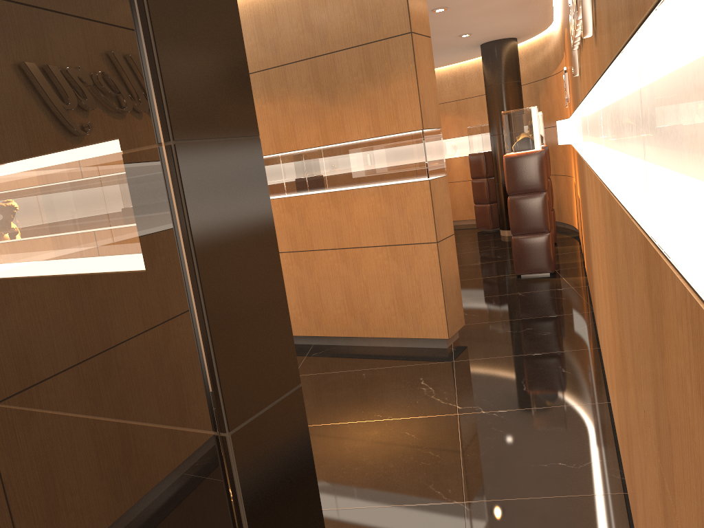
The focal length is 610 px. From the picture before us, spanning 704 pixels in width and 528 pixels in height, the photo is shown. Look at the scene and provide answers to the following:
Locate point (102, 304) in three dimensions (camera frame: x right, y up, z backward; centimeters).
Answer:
(-59, -10, -144)

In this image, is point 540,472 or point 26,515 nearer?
point 26,515

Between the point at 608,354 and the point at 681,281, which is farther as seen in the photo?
the point at 608,354

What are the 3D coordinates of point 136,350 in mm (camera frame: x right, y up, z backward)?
(-542, -217, -1535)

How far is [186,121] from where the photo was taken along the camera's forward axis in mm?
1750

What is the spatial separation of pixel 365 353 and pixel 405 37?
2.67 metres

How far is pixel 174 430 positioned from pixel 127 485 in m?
0.21

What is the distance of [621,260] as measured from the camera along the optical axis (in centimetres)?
191

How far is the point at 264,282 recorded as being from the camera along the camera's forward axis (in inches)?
79.7

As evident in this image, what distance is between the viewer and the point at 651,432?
4.93 feet

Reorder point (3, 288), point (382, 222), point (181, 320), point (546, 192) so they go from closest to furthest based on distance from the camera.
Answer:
point (3, 288) < point (181, 320) < point (382, 222) < point (546, 192)

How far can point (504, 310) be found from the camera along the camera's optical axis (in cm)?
614

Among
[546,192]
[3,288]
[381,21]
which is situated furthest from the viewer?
[546,192]

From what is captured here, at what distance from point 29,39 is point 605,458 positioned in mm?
3095

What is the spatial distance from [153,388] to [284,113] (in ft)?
13.9

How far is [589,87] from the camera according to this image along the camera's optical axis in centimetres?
290

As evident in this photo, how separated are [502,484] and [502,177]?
8178mm

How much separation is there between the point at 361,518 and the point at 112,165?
2.15 metres

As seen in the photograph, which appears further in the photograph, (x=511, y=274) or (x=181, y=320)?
(x=511, y=274)

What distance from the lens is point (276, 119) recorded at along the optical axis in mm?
5513

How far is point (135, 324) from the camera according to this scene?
1.54 m

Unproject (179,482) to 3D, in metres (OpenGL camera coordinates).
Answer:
(-0.47, -0.59, -1.65)

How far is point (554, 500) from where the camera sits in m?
2.86
